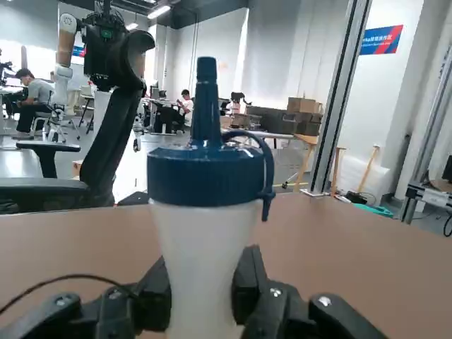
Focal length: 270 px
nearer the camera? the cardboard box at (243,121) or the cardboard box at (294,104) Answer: The cardboard box at (243,121)
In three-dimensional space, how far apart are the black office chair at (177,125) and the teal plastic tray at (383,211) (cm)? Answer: 429.6 centimetres
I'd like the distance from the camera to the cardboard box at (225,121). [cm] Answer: 245.8 centimetres
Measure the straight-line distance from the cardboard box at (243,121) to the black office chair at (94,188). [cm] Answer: 180.1 centimetres
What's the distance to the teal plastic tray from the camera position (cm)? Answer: 288.6 centimetres
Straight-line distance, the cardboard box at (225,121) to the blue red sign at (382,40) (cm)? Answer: 220.0 centimetres
